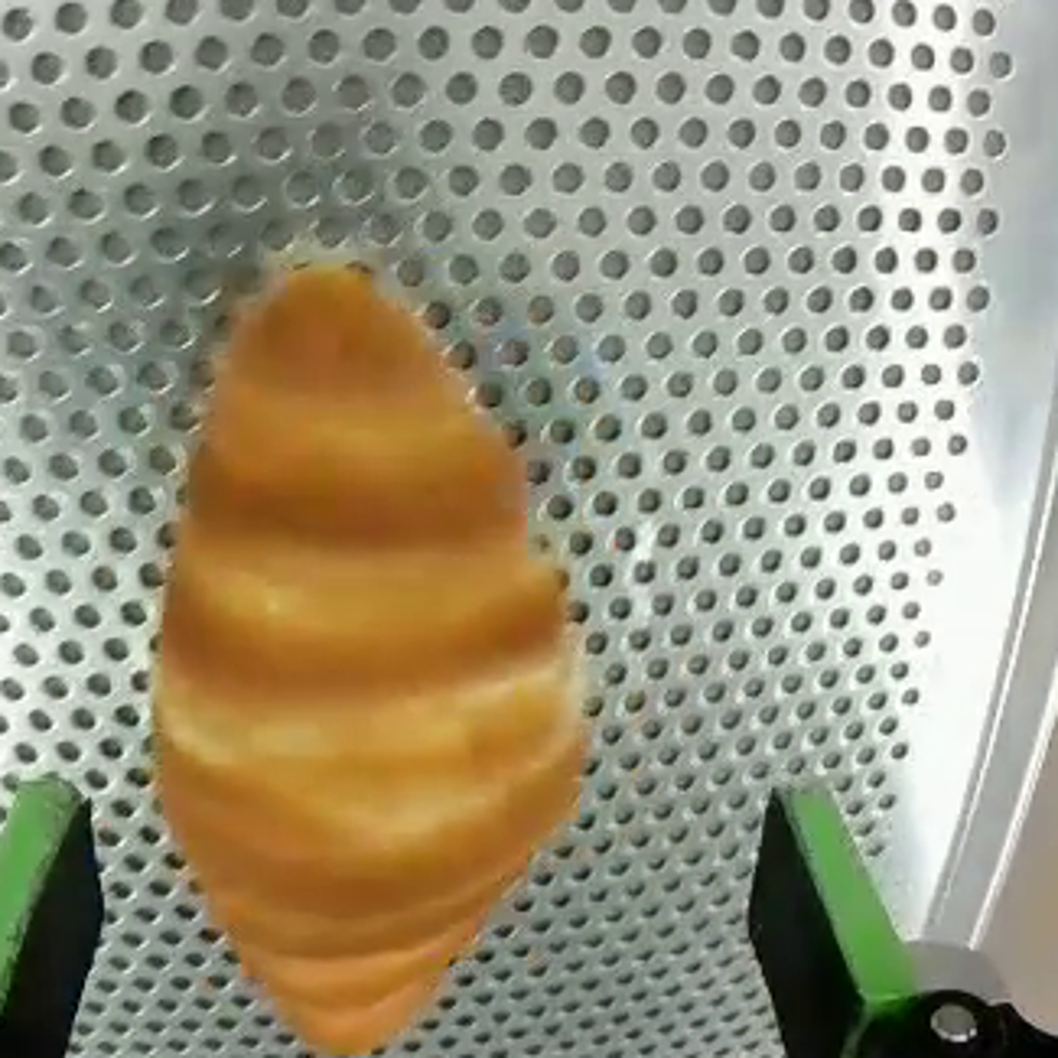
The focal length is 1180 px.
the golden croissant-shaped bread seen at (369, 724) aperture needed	6.2 cm
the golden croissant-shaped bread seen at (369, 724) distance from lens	15.9 cm
